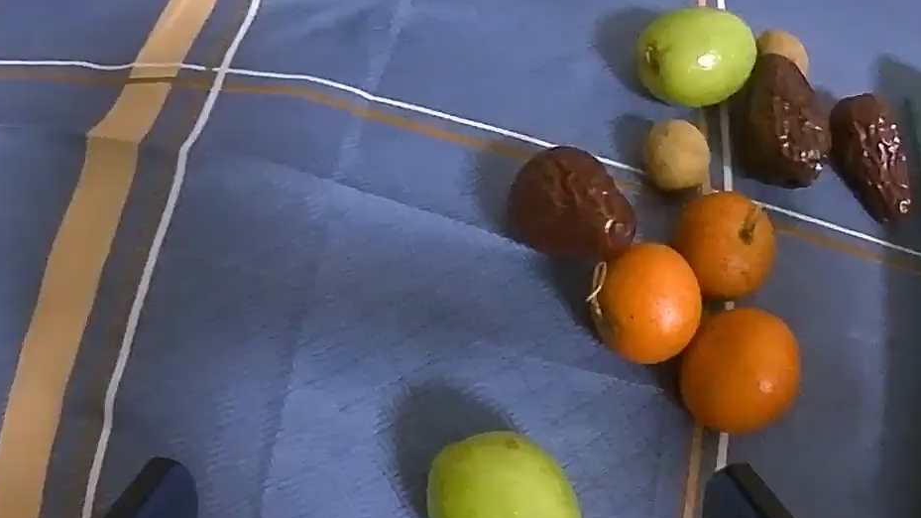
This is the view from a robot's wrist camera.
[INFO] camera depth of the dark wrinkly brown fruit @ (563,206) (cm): 17
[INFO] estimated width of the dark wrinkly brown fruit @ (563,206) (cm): 4
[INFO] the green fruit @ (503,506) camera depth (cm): 14
